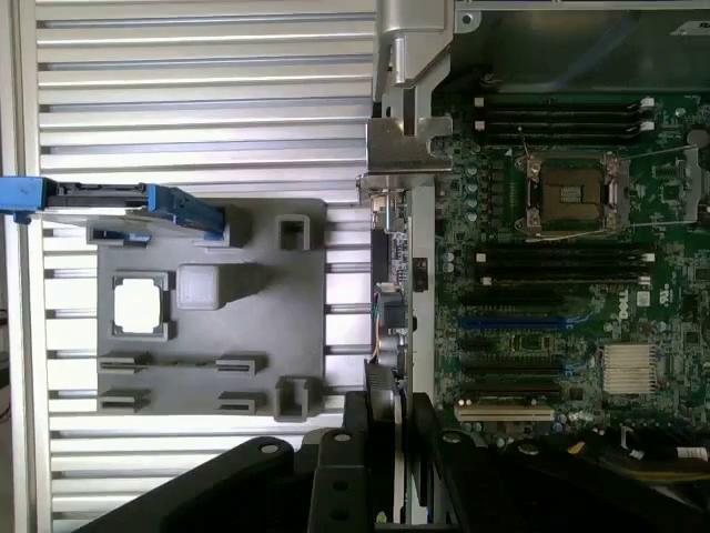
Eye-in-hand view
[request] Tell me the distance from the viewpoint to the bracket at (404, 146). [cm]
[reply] about 13.3 centimetres
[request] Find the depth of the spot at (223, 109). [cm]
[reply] about 42.0 centimetres
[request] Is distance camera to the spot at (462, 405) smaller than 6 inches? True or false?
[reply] false
